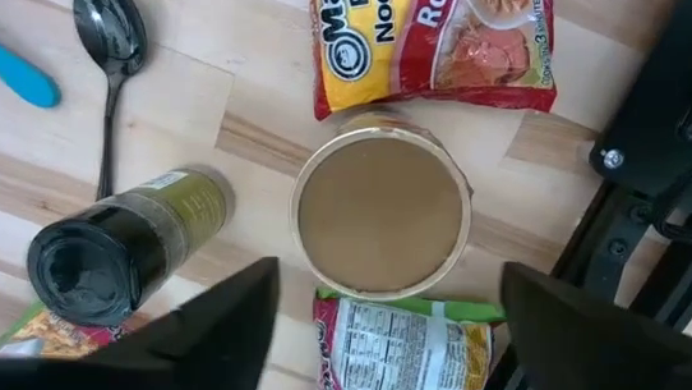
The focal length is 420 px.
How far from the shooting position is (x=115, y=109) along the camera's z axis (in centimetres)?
24.3

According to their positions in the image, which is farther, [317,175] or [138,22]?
[138,22]

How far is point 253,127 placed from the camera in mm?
240

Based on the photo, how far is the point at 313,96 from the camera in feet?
0.765

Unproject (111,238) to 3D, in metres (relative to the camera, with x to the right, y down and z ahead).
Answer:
(-0.084, 0.016, 0.150)

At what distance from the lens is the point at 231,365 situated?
0.243ft

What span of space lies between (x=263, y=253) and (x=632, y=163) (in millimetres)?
210

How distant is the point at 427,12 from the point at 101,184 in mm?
212

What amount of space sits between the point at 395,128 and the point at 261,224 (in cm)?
15.0

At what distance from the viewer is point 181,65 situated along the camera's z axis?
23.5cm

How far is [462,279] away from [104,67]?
0.240 metres

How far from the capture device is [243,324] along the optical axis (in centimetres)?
7.9

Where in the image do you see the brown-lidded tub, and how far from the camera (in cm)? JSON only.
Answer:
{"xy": [382, 218], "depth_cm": 13.5}

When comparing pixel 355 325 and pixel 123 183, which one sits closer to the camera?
pixel 355 325

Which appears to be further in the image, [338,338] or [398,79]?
[338,338]

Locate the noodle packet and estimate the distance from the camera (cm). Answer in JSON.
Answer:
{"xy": [437, 39], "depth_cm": 18.1}

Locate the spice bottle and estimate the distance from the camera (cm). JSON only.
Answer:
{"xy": [118, 248], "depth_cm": 15.0}

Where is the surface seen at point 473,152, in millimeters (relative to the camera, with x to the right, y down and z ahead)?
(72, -24, 235)

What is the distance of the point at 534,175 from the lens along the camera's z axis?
236 mm

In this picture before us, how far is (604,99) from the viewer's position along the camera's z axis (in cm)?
22.2
